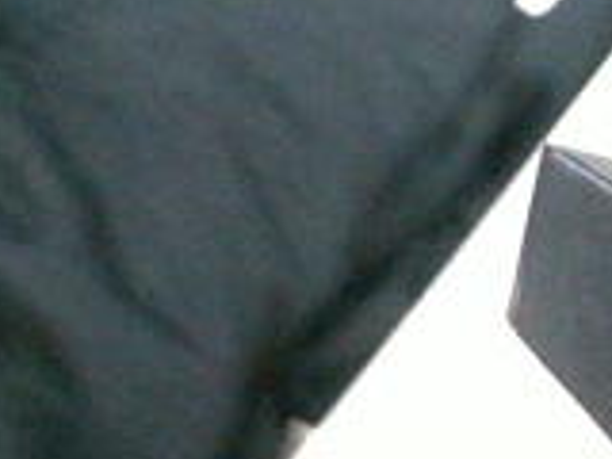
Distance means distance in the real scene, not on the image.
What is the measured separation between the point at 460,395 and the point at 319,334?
32mm

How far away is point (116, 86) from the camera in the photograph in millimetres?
183

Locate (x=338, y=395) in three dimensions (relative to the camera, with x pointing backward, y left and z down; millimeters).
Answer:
(-189, -6, 35)

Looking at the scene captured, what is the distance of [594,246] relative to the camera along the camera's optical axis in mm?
96

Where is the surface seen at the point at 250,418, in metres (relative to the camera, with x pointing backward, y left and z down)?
(-0.175, 0.012, 0.038)

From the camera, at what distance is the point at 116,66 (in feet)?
0.607

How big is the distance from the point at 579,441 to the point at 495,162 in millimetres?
64

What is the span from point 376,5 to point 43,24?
78mm

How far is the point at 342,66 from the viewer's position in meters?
0.189

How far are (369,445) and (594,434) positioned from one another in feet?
0.147

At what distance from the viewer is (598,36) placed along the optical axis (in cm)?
23.7

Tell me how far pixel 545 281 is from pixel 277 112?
3.61 inches

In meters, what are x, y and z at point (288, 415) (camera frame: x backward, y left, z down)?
(-0.185, 0.005, 0.039)

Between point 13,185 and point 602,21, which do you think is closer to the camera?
point 13,185

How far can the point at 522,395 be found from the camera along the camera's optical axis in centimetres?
19.3

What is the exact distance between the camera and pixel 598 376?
0.318ft

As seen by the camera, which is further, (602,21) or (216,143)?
(602,21)

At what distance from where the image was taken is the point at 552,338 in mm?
104

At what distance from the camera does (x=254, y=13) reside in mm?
193

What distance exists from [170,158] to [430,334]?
0.070 metres
